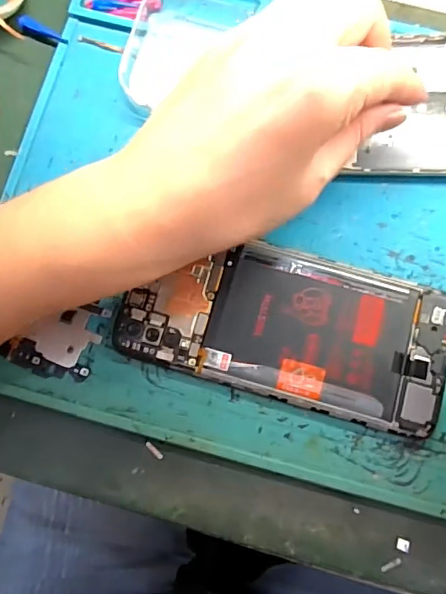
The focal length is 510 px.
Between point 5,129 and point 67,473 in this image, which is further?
point 5,129

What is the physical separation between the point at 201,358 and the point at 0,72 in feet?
0.648

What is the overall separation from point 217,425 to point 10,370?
0.342ft

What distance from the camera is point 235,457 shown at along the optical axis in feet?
0.785

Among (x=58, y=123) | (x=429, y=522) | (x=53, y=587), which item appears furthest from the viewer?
(x=53, y=587)

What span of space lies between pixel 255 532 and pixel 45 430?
0.361ft

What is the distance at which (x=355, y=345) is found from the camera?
24.4 cm

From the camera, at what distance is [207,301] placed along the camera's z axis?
0.249 meters

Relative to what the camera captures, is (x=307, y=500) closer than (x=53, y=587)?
Yes

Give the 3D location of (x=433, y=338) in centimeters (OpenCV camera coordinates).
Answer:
(10.1, 2.0, 24.5)

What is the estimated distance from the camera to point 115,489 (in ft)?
0.762

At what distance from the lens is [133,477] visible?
9.28 inches

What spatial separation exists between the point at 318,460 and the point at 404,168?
0.156 meters

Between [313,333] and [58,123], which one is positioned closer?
[313,333]

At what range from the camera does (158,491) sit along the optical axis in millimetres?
235

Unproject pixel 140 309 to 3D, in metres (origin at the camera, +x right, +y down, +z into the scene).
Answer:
(-0.040, 0.006, 0.247)

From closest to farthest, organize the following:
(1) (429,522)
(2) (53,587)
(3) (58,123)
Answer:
(1) (429,522) < (3) (58,123) < (2) (53,587)

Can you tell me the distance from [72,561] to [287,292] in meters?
0.344

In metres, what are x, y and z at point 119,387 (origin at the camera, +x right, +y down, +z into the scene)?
(-0.050, 0.044, 0.245)

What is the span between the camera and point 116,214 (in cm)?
18.3

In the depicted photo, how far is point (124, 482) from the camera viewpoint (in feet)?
0.769

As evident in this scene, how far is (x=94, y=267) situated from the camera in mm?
186

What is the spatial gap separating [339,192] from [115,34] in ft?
0.504
